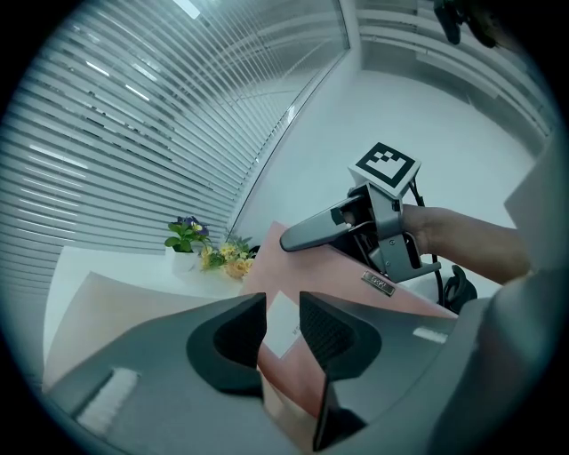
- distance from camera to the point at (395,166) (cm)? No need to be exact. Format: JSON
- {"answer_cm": 12}
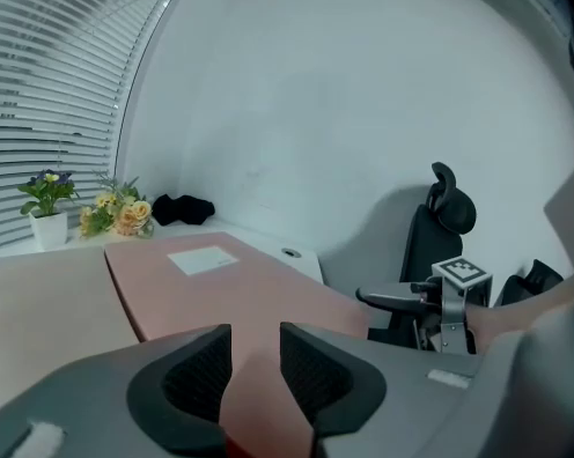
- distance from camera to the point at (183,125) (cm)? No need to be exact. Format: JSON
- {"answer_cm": 54}
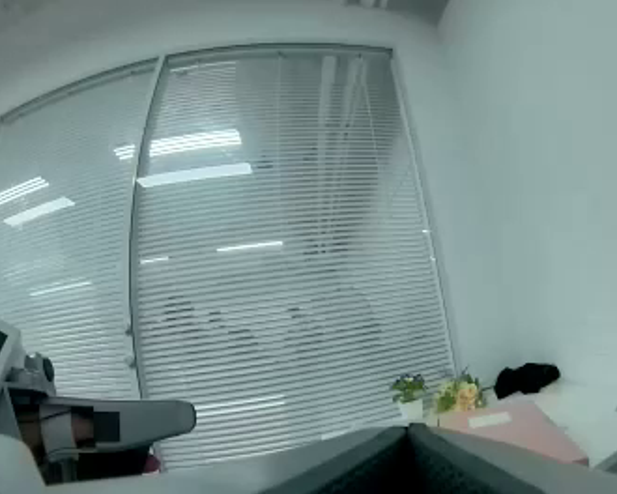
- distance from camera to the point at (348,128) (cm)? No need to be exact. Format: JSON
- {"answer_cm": 115}
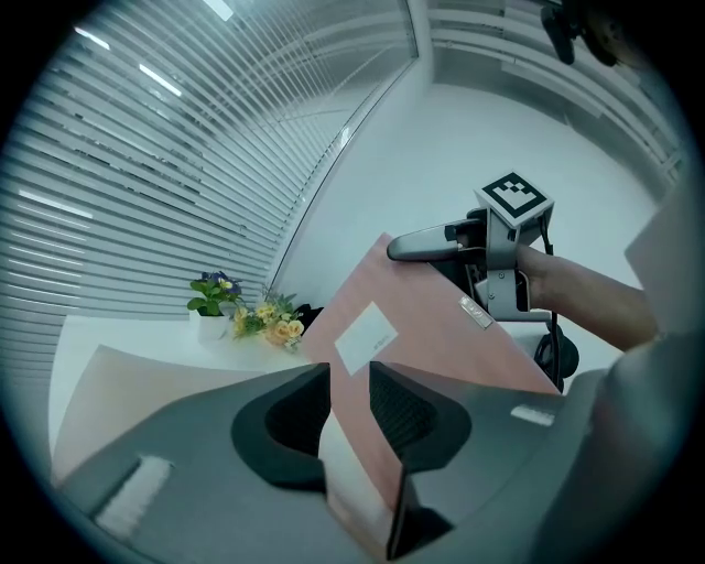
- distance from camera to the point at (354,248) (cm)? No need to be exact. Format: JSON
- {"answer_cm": 75}
